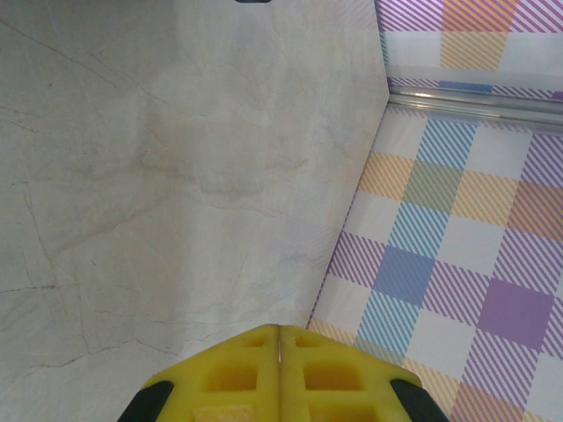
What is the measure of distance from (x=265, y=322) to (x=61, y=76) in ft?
1.179

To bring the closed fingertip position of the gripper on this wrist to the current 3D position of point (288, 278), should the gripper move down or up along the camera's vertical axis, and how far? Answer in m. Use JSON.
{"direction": "down", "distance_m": 0.054}

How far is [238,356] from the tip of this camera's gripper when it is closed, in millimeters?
23

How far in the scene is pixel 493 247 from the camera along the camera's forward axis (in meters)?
0.583

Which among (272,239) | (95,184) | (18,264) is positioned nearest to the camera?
(18,264)

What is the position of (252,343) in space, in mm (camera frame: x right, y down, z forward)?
(-6, 30, 79)

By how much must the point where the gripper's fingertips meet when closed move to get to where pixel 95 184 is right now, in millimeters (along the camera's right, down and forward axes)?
(-98, -50, 92)

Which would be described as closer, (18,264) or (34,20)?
(34,20)

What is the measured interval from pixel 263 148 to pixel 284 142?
1.53 inches

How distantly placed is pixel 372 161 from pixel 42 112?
2.077 feet

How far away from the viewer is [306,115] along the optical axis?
382mm

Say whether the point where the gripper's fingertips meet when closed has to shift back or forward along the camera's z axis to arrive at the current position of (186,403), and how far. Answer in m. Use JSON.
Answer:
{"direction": "back", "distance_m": 0.036}

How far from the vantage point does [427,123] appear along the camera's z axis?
0.683m

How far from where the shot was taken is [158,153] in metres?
0.216

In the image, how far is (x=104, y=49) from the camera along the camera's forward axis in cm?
16.9

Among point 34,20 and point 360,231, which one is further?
point 360,231

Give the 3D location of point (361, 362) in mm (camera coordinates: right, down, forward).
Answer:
(17, 30, 68)

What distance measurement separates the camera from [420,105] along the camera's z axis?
2.222 feet

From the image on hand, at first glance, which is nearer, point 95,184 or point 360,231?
point 95,184

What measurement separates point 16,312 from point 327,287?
0.563 meters

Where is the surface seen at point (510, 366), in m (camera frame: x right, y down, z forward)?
(0.364, 0.240, 0.531)

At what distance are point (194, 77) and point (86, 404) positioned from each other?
0.224 metres

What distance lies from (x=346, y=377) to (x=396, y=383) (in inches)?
0.50

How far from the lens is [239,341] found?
78 mm

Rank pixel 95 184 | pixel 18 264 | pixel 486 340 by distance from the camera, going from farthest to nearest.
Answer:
pixel 486 340
pixel 95 184
pixel 18 264

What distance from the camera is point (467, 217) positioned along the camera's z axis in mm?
610

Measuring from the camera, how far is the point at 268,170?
342mm
